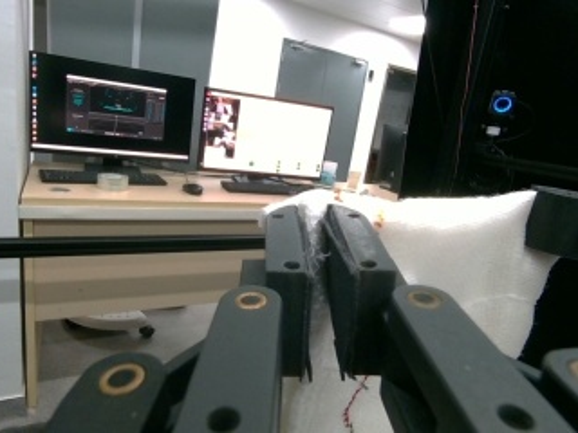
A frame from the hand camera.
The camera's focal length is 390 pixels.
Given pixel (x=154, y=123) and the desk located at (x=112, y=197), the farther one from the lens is pixel (x=154, y=123).
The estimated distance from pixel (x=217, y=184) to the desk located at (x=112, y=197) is 0.51 m.
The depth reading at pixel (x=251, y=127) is 1.73 m.
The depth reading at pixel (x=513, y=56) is 1.38 m.
